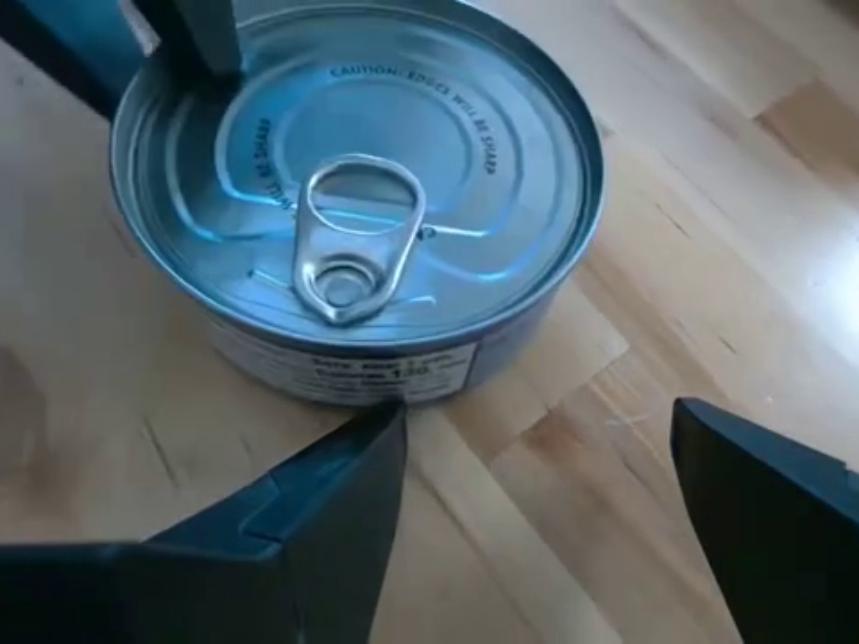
- Align with the tin at <357, 197>: left or right?
A. left
B. right
- A
- How far in front of the tool tip does the tin at <357, 197> sit along the gripper's pointing direction, ignoring sideways offset?
A. 2.8 cm
B. 1.4 cm
C. 5.6 cm
D. 11.1 cm
- B
- wrist camera: gripper needs up or down to point at the tin at <357, 197>?
A. down
B. up
- B
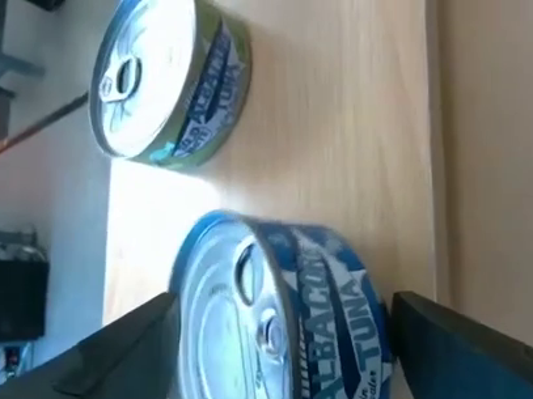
- Align with the green-labelled tin at <174, 79>: left or right?
A. right
B. left
- B
- How far in front of the tool tip does the green-labelled tin at <174, 79> sit along the gripper's pointing direction, ignoring sideways offset?
A. 15.6 cm
B. 8.5 cm
C. 52.6 cm
D. 28.6 cm
- B
- wrist camera: gripper needs up or down to point at the green-labelled tin at <174, 79>?
A. up
B. down
- A
